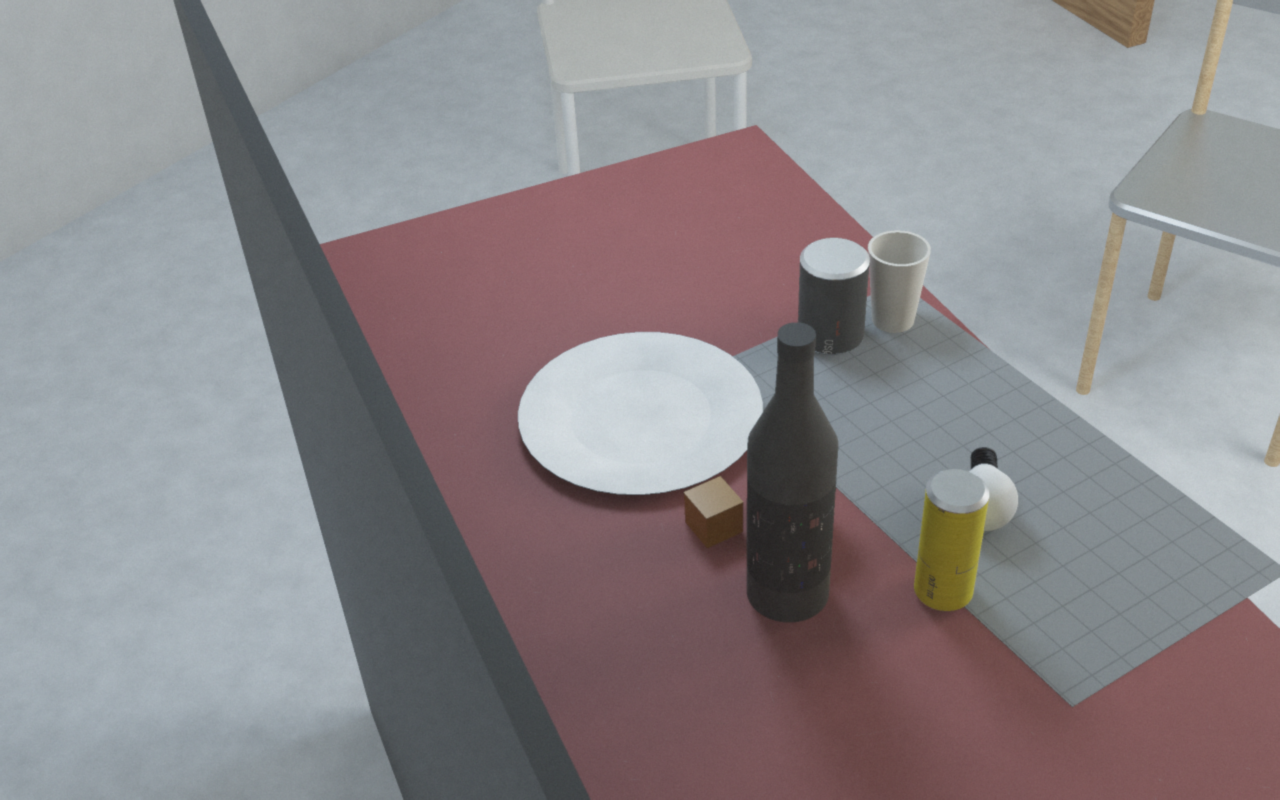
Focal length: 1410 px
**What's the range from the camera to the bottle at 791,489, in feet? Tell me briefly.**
3.8 ft or so.

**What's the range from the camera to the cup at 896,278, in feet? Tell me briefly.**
5.0 ft or so.

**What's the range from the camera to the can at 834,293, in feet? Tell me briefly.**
4.9 ft or so.

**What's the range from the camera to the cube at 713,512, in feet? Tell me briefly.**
4.3 ft or so.

